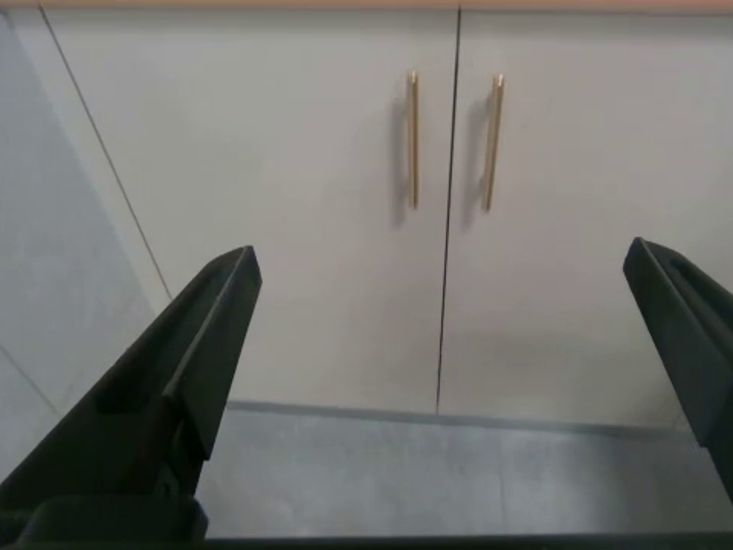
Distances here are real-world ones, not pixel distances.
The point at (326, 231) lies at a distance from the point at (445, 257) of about 15 cm.
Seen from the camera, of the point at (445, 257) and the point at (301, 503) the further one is the point at (301, 503).
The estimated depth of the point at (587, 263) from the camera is 59 cm.
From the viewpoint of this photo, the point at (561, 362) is 71 cm away.
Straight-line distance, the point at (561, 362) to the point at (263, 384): 49 cm.
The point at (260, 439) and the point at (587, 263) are 68 cm apart.
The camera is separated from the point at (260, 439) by 94 cm.
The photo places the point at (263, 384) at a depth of 84 cm.
